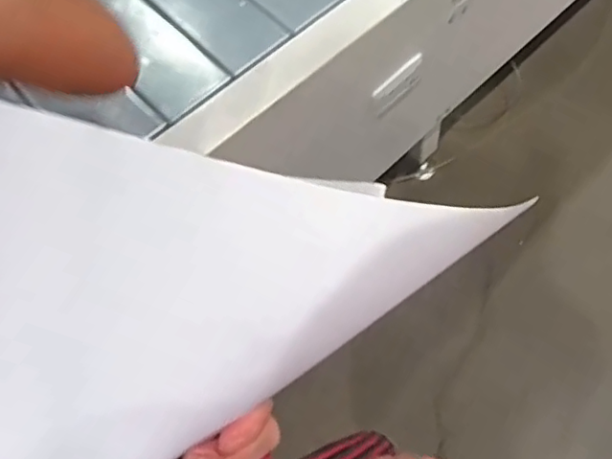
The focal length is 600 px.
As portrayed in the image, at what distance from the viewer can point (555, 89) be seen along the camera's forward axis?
60.05 inches

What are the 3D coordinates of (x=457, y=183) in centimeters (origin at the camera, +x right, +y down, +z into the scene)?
(39.5, -11.9, 152.4)

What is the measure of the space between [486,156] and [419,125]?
17.15 inches

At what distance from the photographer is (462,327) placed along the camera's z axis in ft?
4.451

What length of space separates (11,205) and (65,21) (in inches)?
7.15

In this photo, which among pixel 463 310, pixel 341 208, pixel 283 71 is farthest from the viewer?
pixel 463 310

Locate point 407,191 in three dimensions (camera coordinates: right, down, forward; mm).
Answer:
(267, -100, 1544)

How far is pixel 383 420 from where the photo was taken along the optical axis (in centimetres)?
133.4

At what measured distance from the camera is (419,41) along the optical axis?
934 mm

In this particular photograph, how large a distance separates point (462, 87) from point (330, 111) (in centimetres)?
47.2

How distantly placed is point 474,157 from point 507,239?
0.238 m

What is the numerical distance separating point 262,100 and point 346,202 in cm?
57.0

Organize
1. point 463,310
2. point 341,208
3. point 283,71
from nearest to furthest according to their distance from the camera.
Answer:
point 341,208, point 283,71, point 463,310

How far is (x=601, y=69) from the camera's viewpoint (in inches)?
59.05

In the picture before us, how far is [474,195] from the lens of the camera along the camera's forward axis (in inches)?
59.36

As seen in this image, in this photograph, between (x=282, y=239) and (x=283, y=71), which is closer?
(x=282, y=239)

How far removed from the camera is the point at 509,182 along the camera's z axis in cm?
150.1

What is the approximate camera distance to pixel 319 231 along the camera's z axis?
248 mm

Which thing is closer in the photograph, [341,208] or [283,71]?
[341,208]

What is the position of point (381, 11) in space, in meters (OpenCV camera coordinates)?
(0.106, -0.303, 0.817)

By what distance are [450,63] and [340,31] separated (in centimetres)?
33.4

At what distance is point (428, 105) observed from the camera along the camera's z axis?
1.127m
